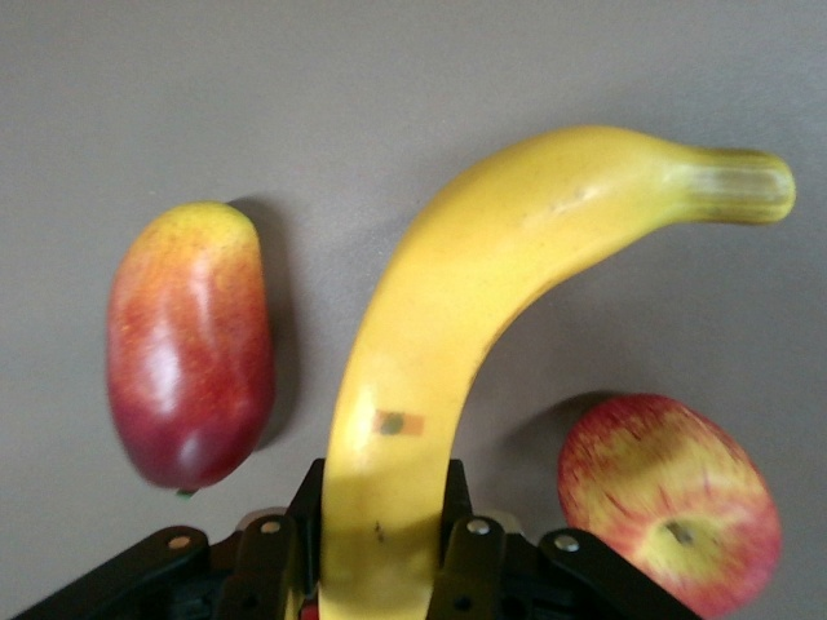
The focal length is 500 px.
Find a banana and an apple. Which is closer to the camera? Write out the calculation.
Banana: at (558, 200), depth ≈ 11.8 cm
Apple: at (653, 478), depth ≈ 16.1 cm
Compare the depths: 11.8 < 16.1
Closer: banana
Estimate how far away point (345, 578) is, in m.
0.122
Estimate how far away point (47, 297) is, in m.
0.247
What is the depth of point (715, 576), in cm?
16.2
